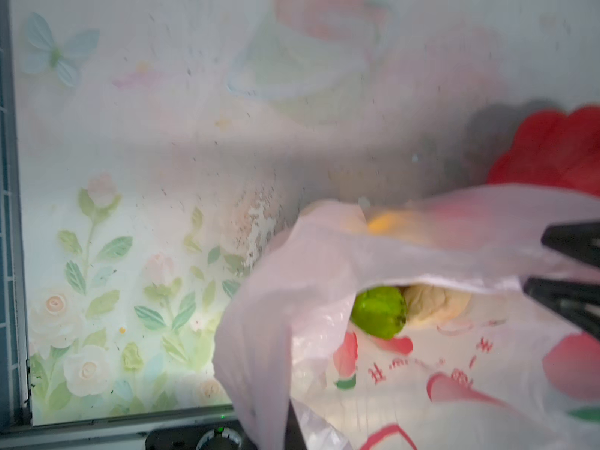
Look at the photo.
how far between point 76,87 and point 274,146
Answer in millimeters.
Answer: 296 mm
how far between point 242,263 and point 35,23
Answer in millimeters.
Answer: 442 mm
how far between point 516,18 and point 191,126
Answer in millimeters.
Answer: 520 mm
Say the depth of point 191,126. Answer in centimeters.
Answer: 36.2 cm
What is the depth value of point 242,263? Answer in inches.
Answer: 13.8 in
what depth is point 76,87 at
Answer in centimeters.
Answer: 34.3 cm
